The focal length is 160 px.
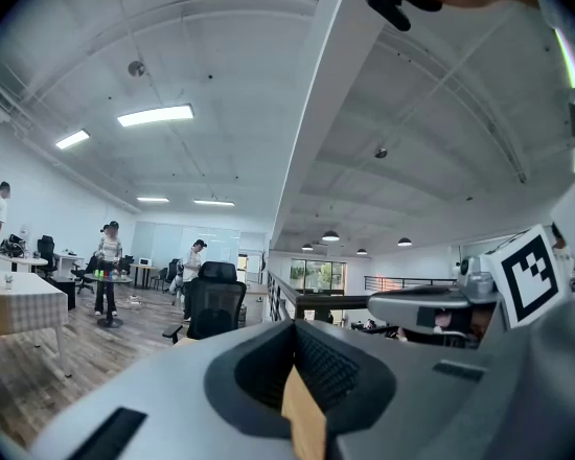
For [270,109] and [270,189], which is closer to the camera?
[270,109]

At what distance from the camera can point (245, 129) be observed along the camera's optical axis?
2.733m

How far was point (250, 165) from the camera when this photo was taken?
3.892m

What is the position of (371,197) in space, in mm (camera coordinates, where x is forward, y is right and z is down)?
(4617, 2652, -1073)

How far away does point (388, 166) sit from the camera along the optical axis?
330.5 cm

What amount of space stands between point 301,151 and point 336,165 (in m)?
2.661

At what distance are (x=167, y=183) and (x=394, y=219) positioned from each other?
843.2cm

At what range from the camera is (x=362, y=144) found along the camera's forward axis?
112.25 inches

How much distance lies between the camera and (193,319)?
1.130 meters

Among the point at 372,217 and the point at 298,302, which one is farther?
the point at 372,217

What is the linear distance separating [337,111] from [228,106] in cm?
227.4

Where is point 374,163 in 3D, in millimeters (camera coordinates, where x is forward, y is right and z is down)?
(3307, 2033, -1587)

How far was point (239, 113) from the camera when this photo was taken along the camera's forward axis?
7.799 feet

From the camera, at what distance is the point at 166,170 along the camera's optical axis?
387.9 cm

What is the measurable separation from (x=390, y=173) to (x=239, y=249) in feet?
16.783

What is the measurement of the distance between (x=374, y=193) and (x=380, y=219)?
76.77 inches

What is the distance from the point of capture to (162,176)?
408.1 cm

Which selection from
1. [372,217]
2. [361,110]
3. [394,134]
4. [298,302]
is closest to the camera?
[298,302]

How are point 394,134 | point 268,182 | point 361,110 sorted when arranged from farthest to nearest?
1. point 268,182
2. point 394,134
3. point 361,110

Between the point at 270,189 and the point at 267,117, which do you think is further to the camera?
the point at 270,189

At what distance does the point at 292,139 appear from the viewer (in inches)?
118.32

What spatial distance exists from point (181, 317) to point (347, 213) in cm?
595.9

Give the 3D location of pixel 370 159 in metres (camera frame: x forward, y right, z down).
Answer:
(3.190, 1.862, -1.621)
